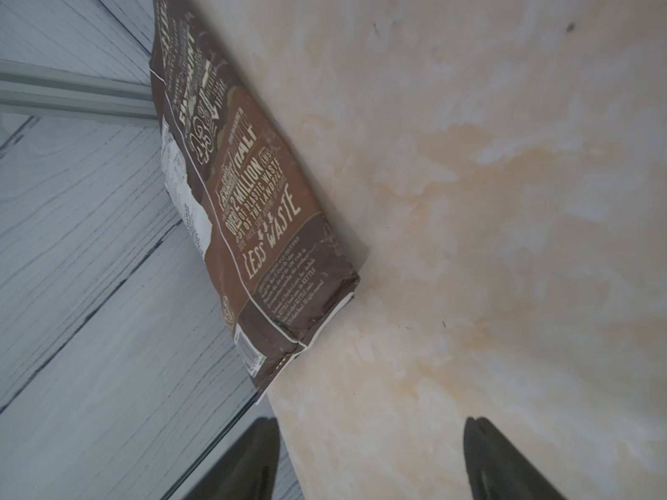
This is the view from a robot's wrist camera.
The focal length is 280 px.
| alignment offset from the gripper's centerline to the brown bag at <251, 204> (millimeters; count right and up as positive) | (-76, 35) |
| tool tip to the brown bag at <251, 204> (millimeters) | 152 |
